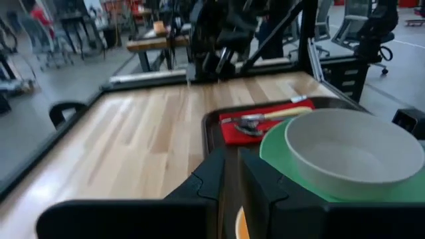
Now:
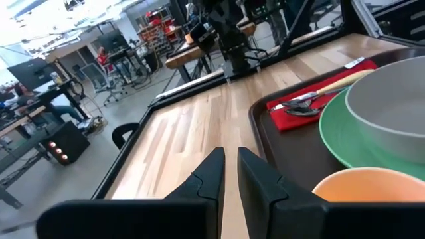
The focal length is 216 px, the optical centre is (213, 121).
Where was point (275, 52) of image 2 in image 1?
[237, 68]
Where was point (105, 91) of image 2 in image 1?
[45, 54]
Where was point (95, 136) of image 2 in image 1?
[21, 102]
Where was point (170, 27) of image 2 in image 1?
[139, 7]
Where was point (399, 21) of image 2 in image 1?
[337, 72]
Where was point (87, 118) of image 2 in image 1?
[15, 79]
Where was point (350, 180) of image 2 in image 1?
hidden
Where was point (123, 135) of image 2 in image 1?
[64, 113]
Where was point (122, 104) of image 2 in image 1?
[64, 73]
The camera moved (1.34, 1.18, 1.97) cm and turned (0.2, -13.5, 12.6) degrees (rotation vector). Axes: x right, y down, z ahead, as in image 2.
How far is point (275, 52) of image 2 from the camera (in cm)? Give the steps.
In image 1: (237, 68)
Lens distortion: small
Without the rotation = (237, 68) rotated by (-0.2, 13.5, -12.6) degrees = (277, 56)
Parallax in y = 56 − 52 = 4 px, too small to triangulate
Depth by eye ≈ 72.6 cm
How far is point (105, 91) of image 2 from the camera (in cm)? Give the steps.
In image 1: (45, 54)
Lens distortion: small
Without the rotation = (45, 54) rotated by (-0.2, 13.5, -12.6) degrees = (106, 92)
Parallax in x = 106 − 105 = 1 px, too small to triangulate
Depth by eye ≈ 518.5 cm
